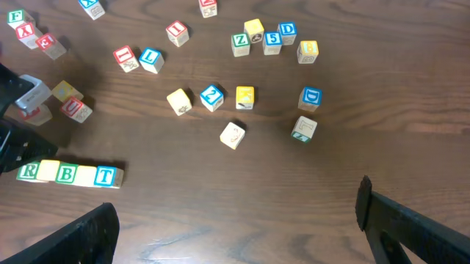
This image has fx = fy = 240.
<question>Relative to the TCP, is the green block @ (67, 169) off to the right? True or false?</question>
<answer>false</answer>
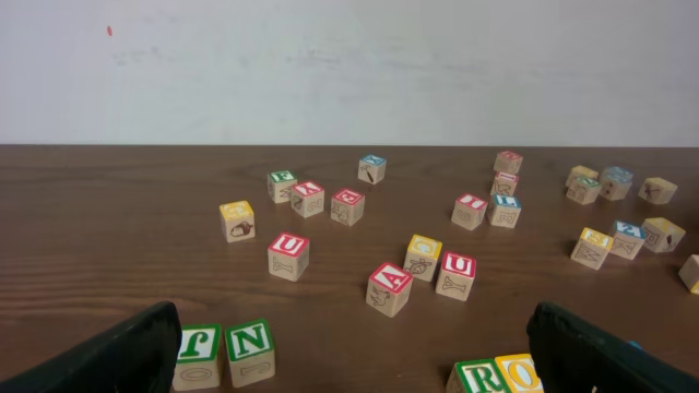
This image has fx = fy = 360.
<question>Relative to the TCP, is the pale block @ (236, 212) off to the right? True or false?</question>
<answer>false</answer>
